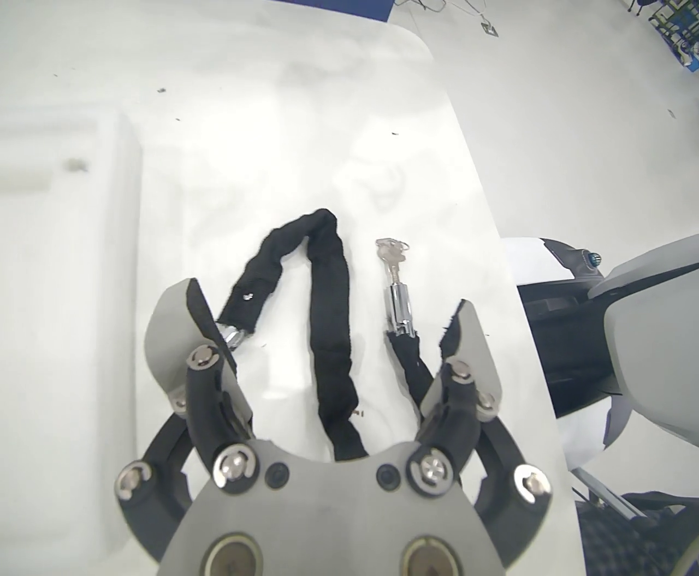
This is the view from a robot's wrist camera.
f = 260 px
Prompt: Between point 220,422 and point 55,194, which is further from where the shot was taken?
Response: Point 55,194 is farther.

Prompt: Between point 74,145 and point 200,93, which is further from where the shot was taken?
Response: Point 200,93 is farther.

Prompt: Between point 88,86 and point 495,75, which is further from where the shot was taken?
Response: Point 495,75 is farther.

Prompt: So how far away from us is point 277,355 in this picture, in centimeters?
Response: The camera is 20.6 cm from point 277,355.

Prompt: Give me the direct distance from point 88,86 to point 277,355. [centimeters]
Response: Estimated: 32.3 cm.

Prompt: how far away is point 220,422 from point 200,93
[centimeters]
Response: It's about 32.8 cm.

